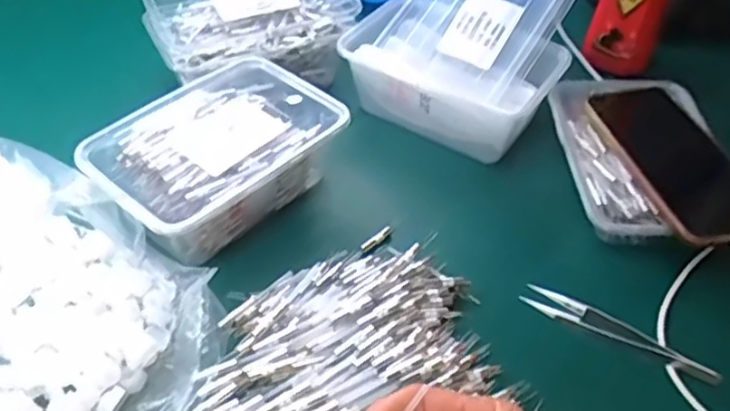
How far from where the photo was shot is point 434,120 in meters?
0.57

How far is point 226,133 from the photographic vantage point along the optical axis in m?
0.50

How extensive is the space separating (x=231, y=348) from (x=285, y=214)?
0.515 feet

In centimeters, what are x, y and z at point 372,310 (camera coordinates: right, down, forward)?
(0.5, 6.5, 42.9)

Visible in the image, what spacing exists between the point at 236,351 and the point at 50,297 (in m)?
0.13

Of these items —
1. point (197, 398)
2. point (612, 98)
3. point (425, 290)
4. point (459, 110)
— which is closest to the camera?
point (197, 398)

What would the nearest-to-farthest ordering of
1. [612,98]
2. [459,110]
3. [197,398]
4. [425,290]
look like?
1. [197,398]
2. [425,290]
3. [459,110]
4. [612,98]

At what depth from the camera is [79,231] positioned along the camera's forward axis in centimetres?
48.9

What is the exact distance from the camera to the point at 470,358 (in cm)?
42.7

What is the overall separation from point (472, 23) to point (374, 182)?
0.17m

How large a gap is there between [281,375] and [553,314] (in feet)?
0.61

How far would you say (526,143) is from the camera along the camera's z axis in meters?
0.58

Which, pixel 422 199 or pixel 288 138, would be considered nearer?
pixel 288 138

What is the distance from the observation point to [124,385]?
40.5 cm

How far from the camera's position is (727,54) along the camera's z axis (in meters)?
0.74

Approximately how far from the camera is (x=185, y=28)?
23.25 inches

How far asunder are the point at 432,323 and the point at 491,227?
0.15m

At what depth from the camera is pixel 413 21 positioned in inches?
24.48

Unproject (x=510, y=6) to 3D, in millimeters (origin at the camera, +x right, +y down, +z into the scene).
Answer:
(125, -172, 595)

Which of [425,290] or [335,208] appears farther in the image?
[335,208]

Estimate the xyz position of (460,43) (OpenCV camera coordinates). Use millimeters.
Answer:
(84, -142, 602)

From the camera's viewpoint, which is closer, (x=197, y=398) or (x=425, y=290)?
(x=197, y=398)

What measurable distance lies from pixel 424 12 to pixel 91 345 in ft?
1.30
